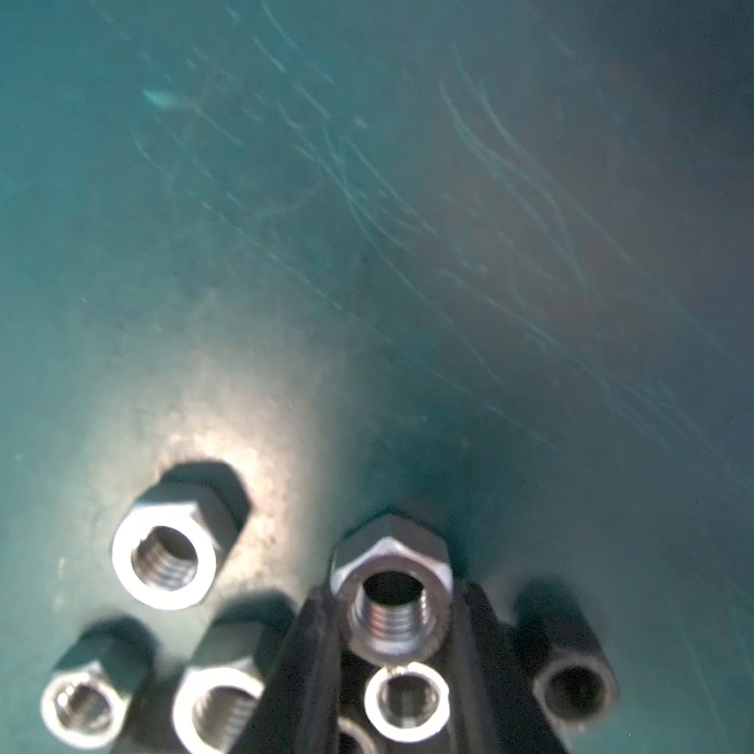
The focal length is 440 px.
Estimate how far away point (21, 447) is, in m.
0.094
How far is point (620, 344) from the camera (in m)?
0.087
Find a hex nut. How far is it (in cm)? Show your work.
Position in the image: (387, 628)
Endpoints: (337, 601), (452, 577)
Size in the image = sqrt((452 - 337)**2 + (601 - 577)**2) = 117 px
Actual size ~ 2.3 cm
Depth = focal length * actual size / size in the image = 440 * 2.3 / 117 = 8.6 cm
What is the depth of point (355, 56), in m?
0.080
